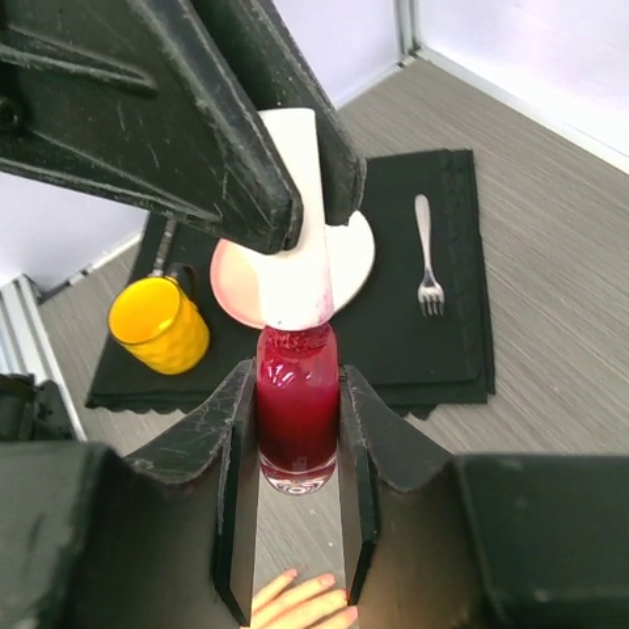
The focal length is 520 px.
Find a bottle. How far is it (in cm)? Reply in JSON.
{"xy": [296, 389], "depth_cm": 11.7}
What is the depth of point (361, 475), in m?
0.09
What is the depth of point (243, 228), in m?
0.10
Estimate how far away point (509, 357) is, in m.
0.53
